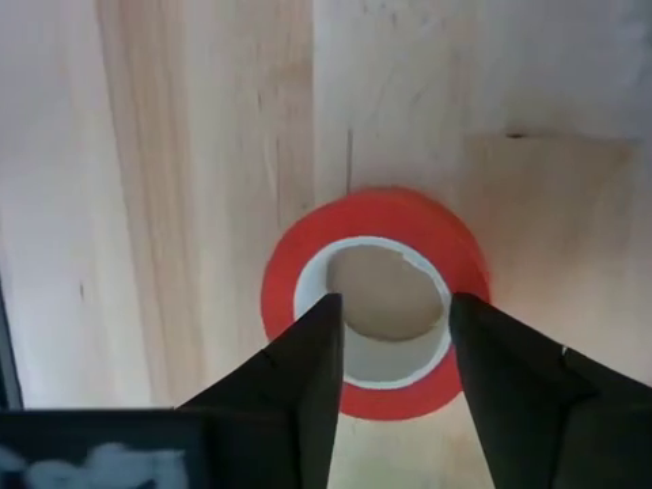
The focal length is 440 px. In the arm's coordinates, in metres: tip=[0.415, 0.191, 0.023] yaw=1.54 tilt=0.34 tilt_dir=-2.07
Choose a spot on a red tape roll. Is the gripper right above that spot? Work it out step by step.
Red tape roll: pixel (394, 215)
Spot straight below the gripper: (425, 295)
Offset right in the image ≈ -0.006 m
Offset up in the image ≈ 0.025 m
Image right, in the arm's axes = (cos(yaw), sin(yaw)) = (cos(1.54), sin(1.54)) = (0.031, 1.000)
Image up, in the arm's axes = (-sin(yaw), cos(yaw)) = (-1.000, 0.031)
Move = offset right × image right + offset up × image up = -0.006 × (0.031, 1.000) + 0.025 × (-1.000, 0.031) = (-0.025, -0.005) m
Goal = tip + move = (0.415, 0.191) + (-0.025, -0.005) = (0.390, 0.186) m
Length of the move = √((-0.025)² + (-0.005)²) = 0.025 m
Lined up (within 0.02 m)? 0.025 ≥ 0.02, so no
